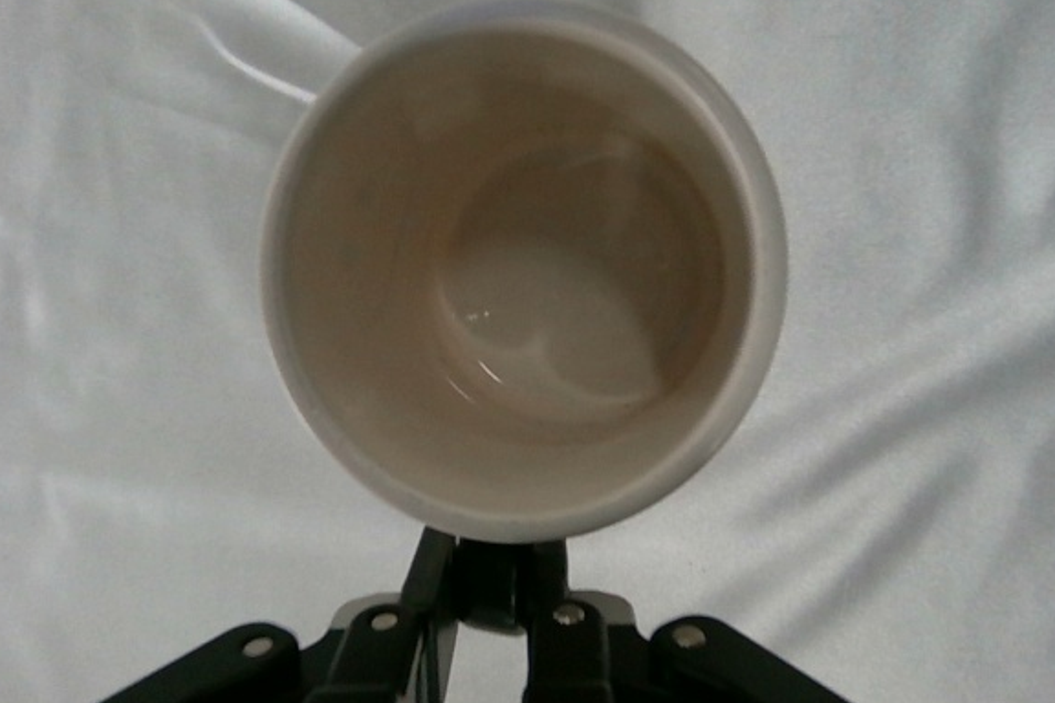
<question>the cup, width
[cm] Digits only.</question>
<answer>12.5</answer>
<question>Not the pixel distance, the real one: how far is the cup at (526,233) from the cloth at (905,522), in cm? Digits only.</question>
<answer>14.9</answer>
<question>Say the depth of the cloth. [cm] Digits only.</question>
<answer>22.1</answer>
